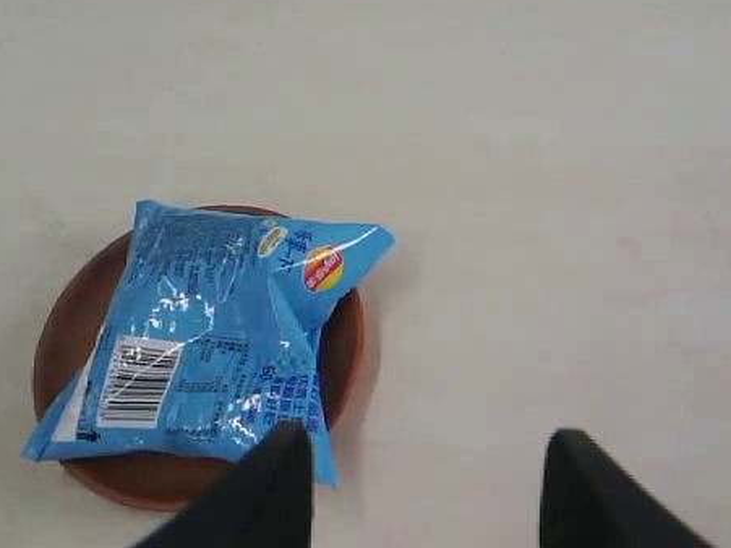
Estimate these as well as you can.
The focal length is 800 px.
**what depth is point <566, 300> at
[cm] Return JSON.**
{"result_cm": 37.4}

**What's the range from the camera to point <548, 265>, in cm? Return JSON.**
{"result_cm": 38.5}

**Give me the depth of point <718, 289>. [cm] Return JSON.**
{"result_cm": 36.8}

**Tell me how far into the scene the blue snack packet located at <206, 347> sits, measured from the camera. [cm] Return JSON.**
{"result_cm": 33.4}

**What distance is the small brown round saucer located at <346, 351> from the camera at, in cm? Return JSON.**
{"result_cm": 35.6}

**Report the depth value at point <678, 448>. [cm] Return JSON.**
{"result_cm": 33.4}

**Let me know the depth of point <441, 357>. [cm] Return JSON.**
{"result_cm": 36.7}

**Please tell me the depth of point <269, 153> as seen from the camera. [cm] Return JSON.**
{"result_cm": 44.0}

